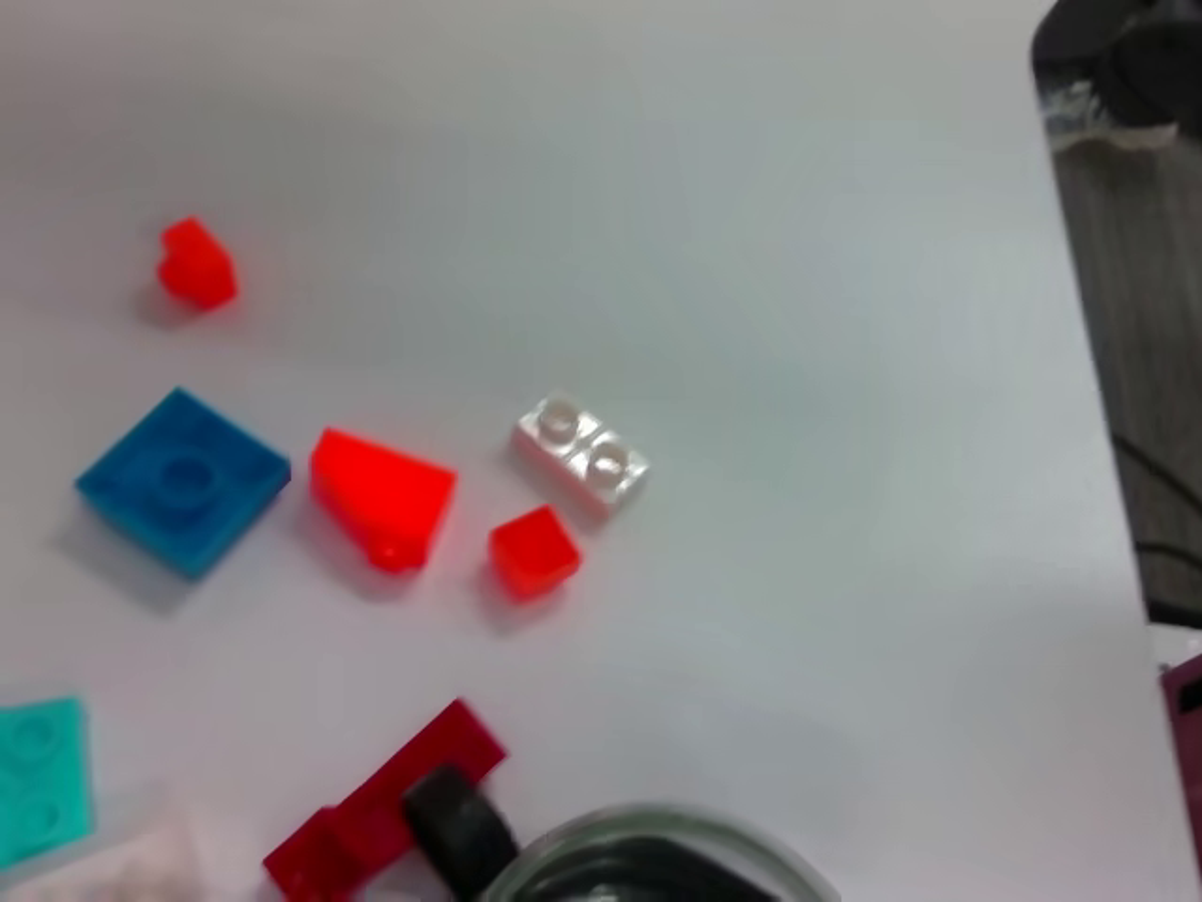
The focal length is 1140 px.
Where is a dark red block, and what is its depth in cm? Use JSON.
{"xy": [385, 810], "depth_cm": 22.3}
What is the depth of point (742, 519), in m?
0.28
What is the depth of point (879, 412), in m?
0.30
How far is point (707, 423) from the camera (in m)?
0.29
